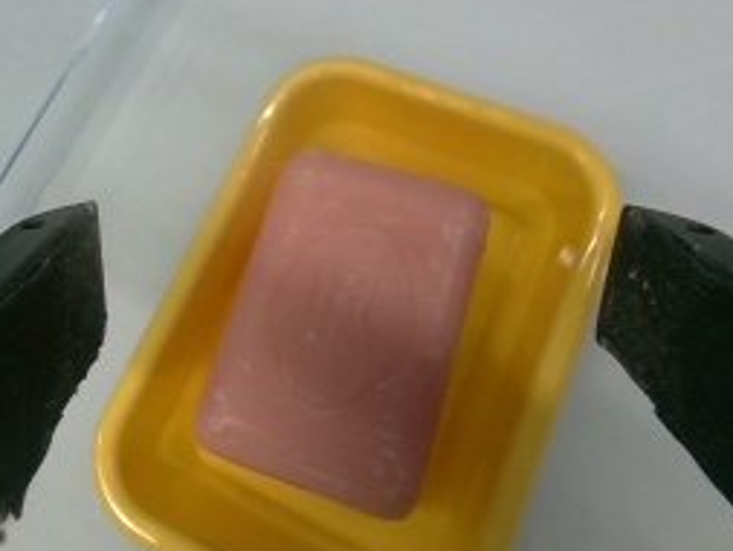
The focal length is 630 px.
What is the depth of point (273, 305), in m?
0.145
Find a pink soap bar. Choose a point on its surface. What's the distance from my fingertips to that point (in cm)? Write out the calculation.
Where the fingertips would meet: at (338, 248), depth ≈ 11.2 cm
Pink soap bar: at (325, 387), depth ≈ 13.7 cm
Ahead = object depth - fingertip depth = 13.7 - 11.2 = 2.5 cm
Right of the fingertips ≈ -0.1 cm
Down from the fingertips ≈ 3.2 cm
Distance = √(ahead² + right² + down²) = √(2.5² + (-0.1)² + 3.2²) = 4.1 cm
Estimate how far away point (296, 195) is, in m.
0.153
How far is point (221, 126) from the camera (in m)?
0.209
